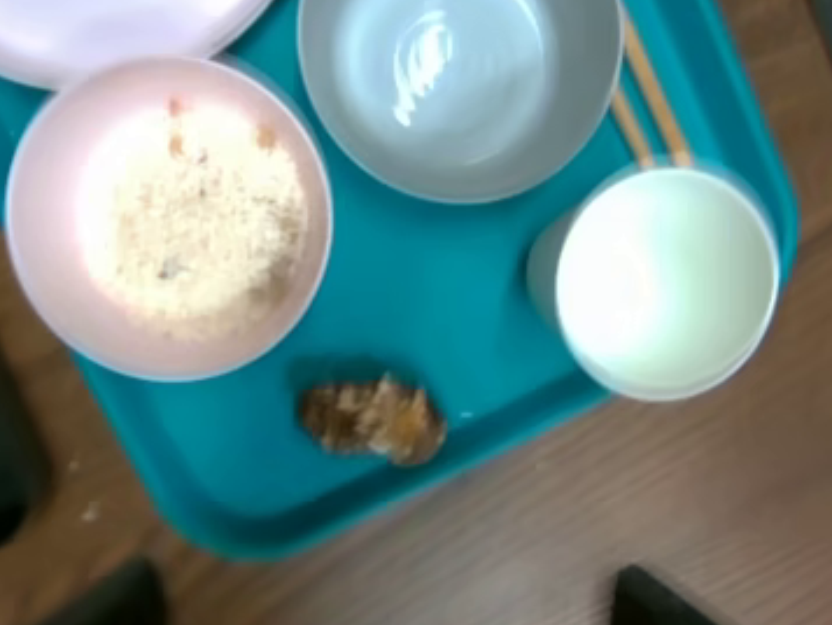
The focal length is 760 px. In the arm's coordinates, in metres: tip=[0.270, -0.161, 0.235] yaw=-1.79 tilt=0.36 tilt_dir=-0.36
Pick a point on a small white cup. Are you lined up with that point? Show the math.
Small white cup: at (653, 267)
Spot straight below the gripper: (359, 347)
Gap right in the picture ≈ 0.097 m
Gap up in the picture ≈ 0.038 m
Picture right, in the arm's axes = (cos(yaw), sin(yaw)) = (cos(-1.79), sin(-1.79)) = (-0.217, -0.976)
Picture up, in the arm's axes = (-sin(yaw), cos(yaw)) = (0.976, -0.217)
Move = gap right · picture right + gap up · picture up = 0.097 · (-0.217, -0.976) + 0.038 · (0.976, -0.217) = (0.016, -0.103) m
Target = tip + move = (0.270, -0.161) + (0.016, -0.103) = (0.286, -0.264) m
Length of the move = √(0.016² + (-0.103)²) = 0.104 m
Lined up (within 0.02 m)? 0.104 ≥ 0.02, so no
